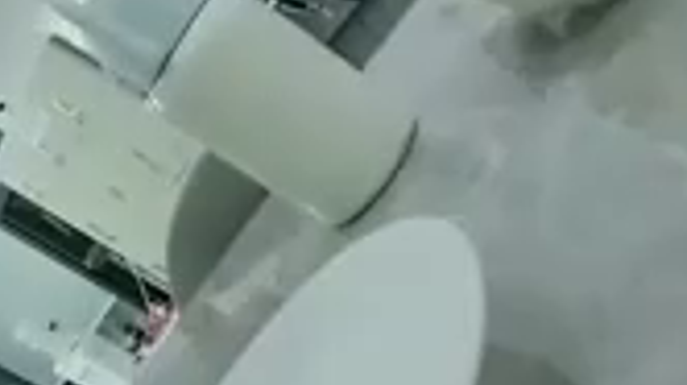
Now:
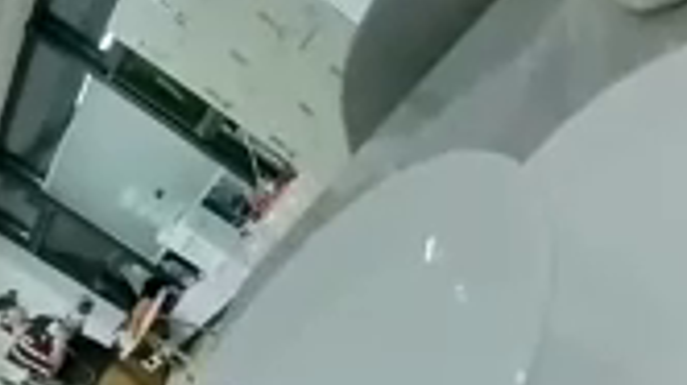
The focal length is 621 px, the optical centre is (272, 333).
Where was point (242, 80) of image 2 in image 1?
[121, 215]
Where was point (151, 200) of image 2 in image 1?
[44, 333]
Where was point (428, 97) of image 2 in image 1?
[230, 268]
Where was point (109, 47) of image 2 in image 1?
out of view
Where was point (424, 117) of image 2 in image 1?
[220, 293]
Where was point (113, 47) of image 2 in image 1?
out of view
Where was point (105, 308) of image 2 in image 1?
out of view
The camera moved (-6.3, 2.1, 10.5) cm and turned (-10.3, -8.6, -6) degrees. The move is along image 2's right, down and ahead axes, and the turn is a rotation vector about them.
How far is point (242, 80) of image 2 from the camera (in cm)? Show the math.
Match in image 1: (121, 215)
Lens distortion: too large to triangulate
Depth ≈ 305.9 cm
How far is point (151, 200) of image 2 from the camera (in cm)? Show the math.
Match in image 1: (44, 333)
Lens distortion: too large to triangulate
Depth ≈ 456.8 cm
